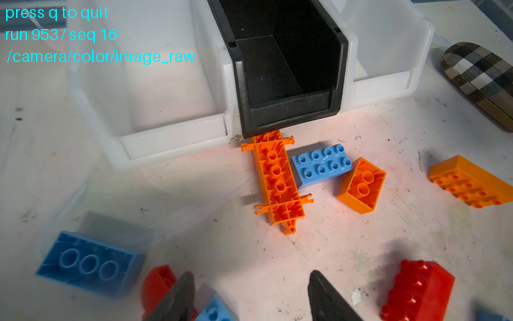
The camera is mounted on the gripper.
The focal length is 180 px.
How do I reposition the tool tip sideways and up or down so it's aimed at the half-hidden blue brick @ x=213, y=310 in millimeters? You point straight at the half-hidden blue brick @ x=213, y=310 after moving 29 mm to the left and 65 mm down.
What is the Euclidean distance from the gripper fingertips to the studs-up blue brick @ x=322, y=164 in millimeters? From the end effector fingertips to the studs-up blue brick @ x=322, y=164 it is 141 mm.
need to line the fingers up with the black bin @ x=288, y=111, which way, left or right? From the hand's current position, the black bin @ x=288, y=111 is to the right.
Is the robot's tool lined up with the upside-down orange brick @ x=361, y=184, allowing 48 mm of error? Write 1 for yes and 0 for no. 0
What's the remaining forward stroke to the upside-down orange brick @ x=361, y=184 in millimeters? The upside-down orange brick @ x=361, y=184 lies ahead of the gripper tips, along the gripper axis, by 103 mm.
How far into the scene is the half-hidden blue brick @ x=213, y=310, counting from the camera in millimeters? The half-hidden blue brick @ x=213, y=310 lies at roughly 140 mm from the camera.
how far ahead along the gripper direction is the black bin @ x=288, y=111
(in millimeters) Counting only the direction the gripper points, the black bin @ x=288, y=111 is ahead of the jaw tips by 138 mm.
